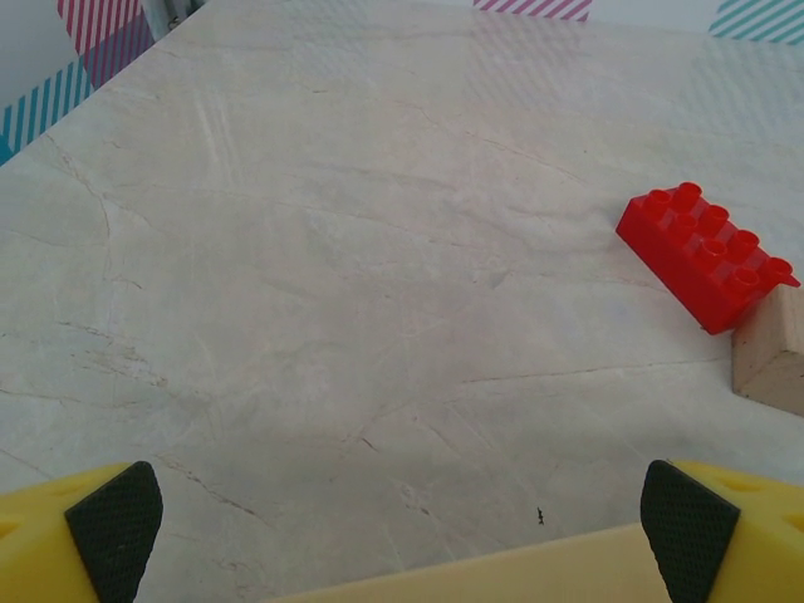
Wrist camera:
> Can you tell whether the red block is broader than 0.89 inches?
yes
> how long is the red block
It measures roughly 2.4 inches.
